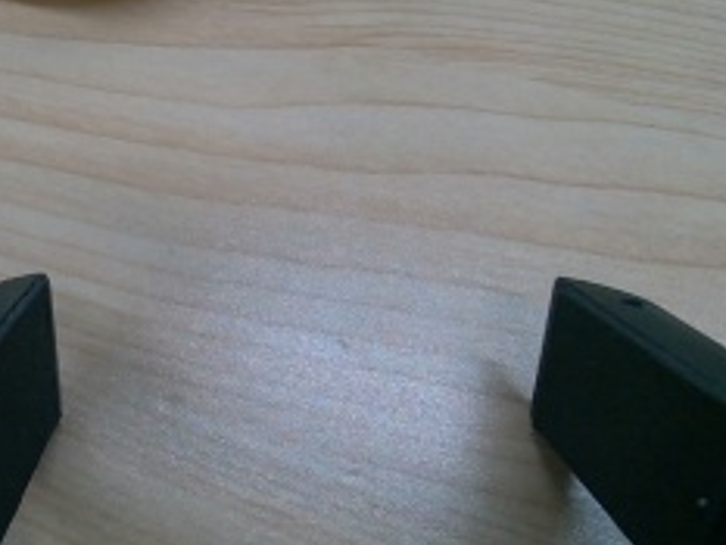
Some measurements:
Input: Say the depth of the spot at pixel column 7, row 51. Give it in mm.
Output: 128 millimeters
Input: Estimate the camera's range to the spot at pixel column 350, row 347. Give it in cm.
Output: 11 centimeters
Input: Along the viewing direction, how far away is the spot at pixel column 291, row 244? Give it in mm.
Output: 116 millimeters
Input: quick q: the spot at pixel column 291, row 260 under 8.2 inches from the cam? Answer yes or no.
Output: yes
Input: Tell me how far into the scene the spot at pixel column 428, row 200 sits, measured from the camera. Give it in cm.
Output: 13 centimeters
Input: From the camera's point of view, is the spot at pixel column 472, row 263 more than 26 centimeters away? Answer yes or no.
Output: no
